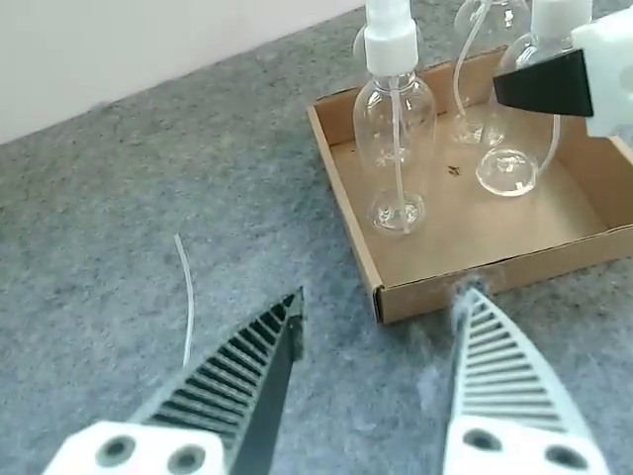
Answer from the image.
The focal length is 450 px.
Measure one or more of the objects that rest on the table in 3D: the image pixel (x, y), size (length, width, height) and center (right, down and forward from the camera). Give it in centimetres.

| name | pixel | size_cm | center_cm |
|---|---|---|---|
| thin white plastic tube | [393, 82] | [1.4, 0.8, 10.2] | [4.4, -3.6, 23.9] |

